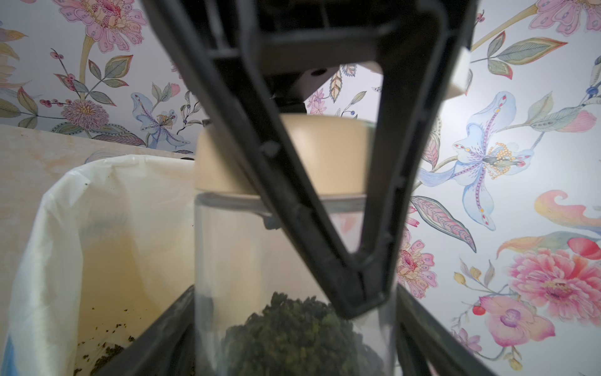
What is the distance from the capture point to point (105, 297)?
0.935ft

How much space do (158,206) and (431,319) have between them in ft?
0.90

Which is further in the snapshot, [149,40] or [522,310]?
[149,40]

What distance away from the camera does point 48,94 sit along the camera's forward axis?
1.657ft

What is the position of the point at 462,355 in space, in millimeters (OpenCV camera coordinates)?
(47, 46, 59)

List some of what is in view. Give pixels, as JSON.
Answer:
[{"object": "lid", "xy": [228, 163]}, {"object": "jar", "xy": [234, 248]}]

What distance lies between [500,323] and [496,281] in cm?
7.8

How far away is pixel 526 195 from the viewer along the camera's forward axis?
1.391 ft

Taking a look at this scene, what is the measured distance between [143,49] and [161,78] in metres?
0.08

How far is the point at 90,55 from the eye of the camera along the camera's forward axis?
0.50 meters

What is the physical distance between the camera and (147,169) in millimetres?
214

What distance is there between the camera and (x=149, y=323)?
33.7cm

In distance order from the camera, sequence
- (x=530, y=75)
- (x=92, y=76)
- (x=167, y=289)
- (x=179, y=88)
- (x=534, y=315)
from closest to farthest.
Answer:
(x=167, y=289) → (x=534, y=315) → (x=530, y=75) → (x=92, y=76) → (x=179, y=88)

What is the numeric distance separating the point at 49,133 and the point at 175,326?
702 mm

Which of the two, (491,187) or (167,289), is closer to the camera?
(167,289)

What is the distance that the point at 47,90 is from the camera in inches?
19.69

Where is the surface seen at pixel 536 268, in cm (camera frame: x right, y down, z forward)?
(47.2, 16.1, 40.9)

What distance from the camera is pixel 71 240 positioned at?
149mm
